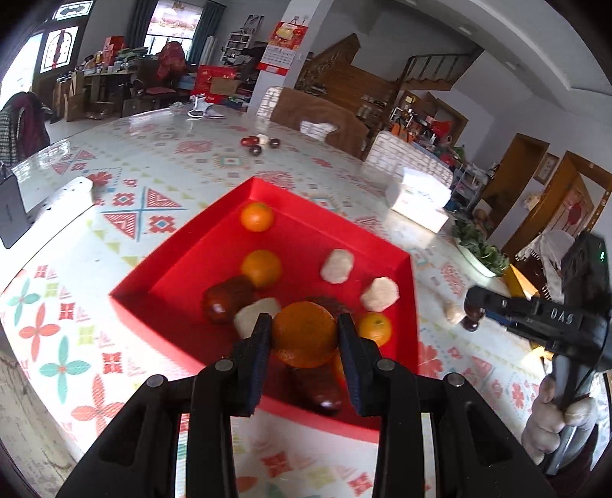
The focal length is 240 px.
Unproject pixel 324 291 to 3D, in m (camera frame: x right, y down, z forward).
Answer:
(0.020, 0.033, 0.234)

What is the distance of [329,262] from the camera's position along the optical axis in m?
0.235

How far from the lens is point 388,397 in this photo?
6.2cm

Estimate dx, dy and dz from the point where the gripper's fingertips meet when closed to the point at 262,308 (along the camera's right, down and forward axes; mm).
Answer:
(-29, -1, 26)

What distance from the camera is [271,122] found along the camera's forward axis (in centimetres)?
69.7

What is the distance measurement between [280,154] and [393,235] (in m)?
0.295

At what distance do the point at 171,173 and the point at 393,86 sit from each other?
4.739 metres

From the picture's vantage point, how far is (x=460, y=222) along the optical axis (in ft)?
1.715

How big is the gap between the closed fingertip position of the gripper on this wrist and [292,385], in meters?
0.061

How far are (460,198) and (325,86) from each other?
9.701 feet

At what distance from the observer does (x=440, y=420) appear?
5.5 centimetres

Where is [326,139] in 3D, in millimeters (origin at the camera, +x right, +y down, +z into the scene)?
(83, -476, 857)

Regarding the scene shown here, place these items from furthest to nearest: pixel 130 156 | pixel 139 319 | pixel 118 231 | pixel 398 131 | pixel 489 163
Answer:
pixel 489 163 → pixel 398 131 → pixel 130 156 → pixel 118 231 → pixel 139 319

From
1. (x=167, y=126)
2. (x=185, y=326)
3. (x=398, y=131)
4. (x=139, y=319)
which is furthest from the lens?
(x=398, y=131)

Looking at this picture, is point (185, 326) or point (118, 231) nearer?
point (185, 326)

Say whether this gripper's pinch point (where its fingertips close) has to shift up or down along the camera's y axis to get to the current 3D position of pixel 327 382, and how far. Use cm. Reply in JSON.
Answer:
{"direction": "down", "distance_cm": 4.7}

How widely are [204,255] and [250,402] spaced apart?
0.173 meters

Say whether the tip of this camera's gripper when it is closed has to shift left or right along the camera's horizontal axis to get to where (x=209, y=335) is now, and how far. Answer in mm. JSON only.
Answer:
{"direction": "left", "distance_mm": 71}

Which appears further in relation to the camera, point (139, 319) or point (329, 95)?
point (329, 95)

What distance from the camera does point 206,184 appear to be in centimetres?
30.2

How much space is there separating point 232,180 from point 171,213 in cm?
12.3

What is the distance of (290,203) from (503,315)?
0.890 ft

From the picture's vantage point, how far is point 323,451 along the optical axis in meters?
0.125

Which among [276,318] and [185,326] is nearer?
[276,318]

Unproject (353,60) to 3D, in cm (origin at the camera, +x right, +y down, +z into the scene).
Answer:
(99.0, -404.7, 347.7)

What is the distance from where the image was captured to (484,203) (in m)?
2.971

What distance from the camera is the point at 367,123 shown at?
2896 millimetres
